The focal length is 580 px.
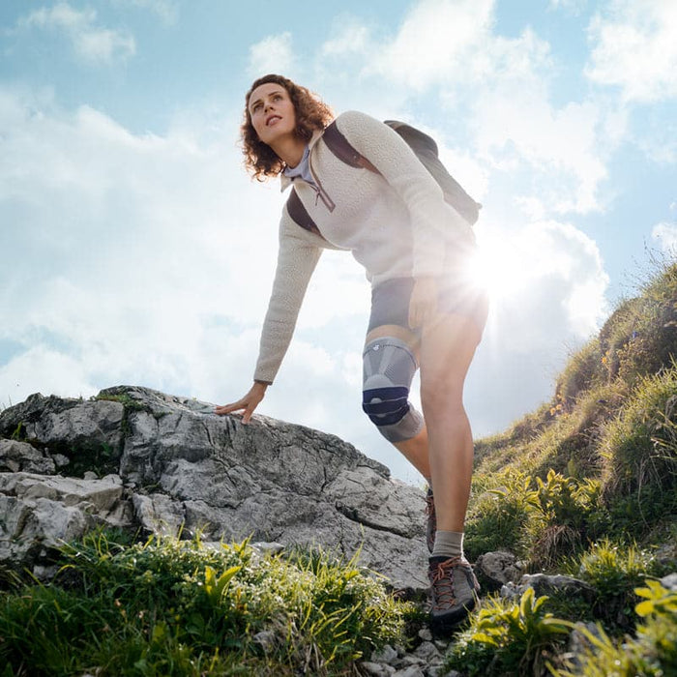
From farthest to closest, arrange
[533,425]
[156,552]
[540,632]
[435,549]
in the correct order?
[533,425] > [435,549] > [156,552] > [540,632]

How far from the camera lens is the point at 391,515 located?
4777 mm

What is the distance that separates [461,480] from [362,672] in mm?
1172

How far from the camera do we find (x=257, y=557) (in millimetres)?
2900

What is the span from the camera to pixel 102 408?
176 inches

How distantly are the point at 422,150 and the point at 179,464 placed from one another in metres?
2.93

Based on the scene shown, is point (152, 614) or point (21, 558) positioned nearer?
point (152, 614)

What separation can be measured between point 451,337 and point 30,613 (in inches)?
101

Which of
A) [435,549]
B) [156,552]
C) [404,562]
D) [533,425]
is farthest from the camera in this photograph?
[533,425]

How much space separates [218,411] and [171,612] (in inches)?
94.7

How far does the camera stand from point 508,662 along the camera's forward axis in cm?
227

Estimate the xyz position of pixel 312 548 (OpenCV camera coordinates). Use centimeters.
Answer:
(-18, 147, 403)

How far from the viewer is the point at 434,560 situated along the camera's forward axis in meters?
3.33

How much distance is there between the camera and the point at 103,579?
2.58 m

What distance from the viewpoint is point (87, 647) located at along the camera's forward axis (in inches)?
89.0

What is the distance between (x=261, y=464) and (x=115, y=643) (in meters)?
2.40

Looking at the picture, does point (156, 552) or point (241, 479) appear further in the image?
point (241, 479)

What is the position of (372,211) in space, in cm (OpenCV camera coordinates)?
(24, -90, 408)

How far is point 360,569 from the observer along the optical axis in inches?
131

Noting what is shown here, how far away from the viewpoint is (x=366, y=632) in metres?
2.92

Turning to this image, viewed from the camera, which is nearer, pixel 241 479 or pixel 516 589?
pixel 516 589

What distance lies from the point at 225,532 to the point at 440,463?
5.07ft

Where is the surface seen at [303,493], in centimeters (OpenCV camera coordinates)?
(-28, 124, 460)
